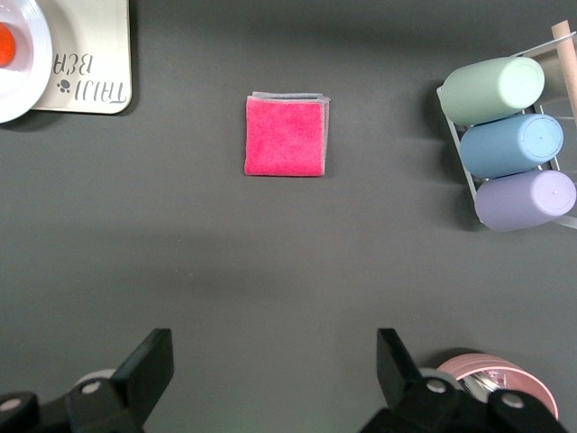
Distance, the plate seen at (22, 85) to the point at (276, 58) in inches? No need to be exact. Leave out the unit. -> 15
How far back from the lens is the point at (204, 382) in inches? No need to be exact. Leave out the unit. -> 24
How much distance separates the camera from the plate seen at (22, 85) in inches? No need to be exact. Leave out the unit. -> 20
